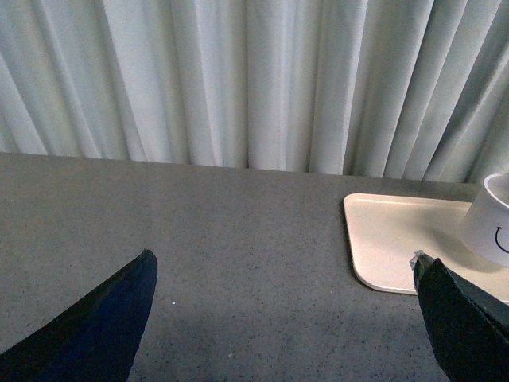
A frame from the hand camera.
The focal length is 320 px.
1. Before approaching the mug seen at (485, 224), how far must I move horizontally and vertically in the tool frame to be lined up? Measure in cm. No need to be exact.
27 centimeters right, 15 centimeters down
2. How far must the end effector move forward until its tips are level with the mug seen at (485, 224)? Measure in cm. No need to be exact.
23 centimeters
